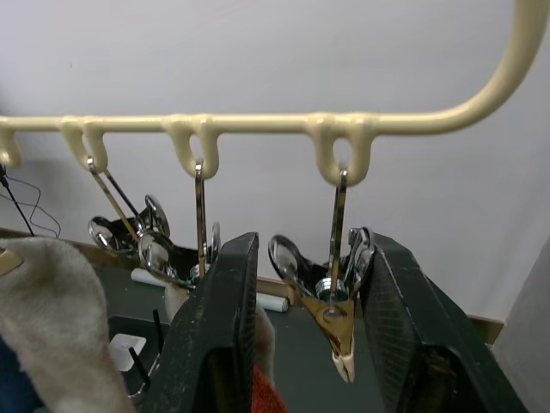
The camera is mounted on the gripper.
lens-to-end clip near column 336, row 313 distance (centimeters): 9.8
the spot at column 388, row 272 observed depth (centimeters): 7.6
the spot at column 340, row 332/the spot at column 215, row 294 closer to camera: spot at column 215, row 294
